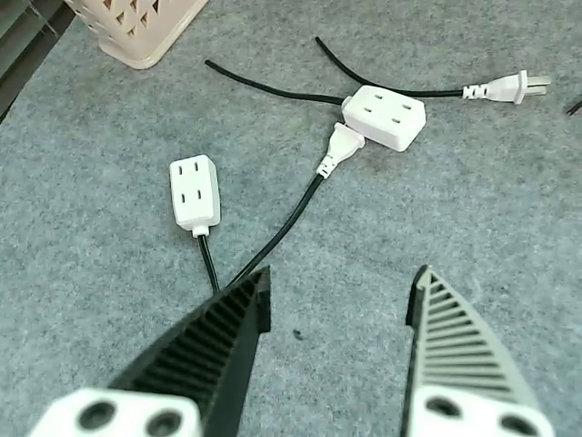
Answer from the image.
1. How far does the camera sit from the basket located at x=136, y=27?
30.6 centimetres, roughly.
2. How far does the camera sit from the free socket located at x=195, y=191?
26.4 centimetres, roughly.
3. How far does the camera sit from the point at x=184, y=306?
26.1 centimetres, roughly.
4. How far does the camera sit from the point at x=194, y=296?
26.2 centimetres, roughly.
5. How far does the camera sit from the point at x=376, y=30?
32.0 centimetres, roughly.
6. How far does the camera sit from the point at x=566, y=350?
22.8 centimetres, roughly.
